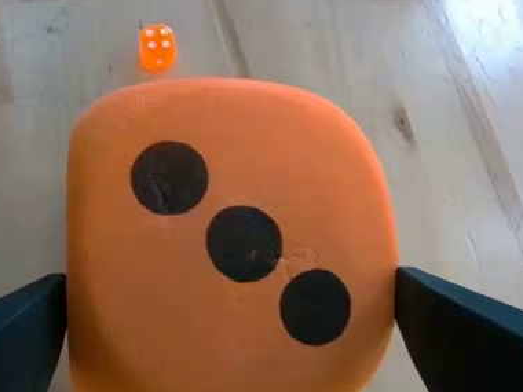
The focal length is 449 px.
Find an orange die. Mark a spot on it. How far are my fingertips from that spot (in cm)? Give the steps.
Where the fingertips would meet: pixel (242, 295), depth ≈ 10.9 cm
Orange die: pixel (229, 251), depth ≈ 10.2 cm
Ahead = object depth - fingertip depth = 10.2 - 10.9 = -0.7 cm
Right of the fingertips ≈ -0.4 cm
Down from the fingertips ≈ -1.1 cm
Distance = √(ahead² + right² + down²) = √((-0.7)² + (-0.4)² + (-1.1)²) = 1.4 cm
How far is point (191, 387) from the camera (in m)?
0.10
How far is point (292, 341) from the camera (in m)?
0.10
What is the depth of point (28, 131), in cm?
18.3
